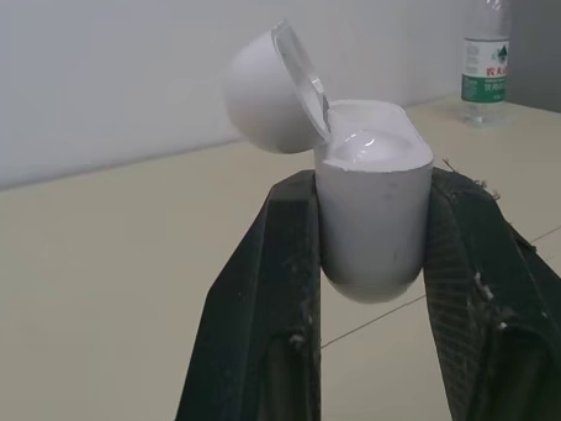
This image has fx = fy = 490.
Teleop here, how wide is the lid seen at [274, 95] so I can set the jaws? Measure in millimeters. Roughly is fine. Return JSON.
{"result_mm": 17}
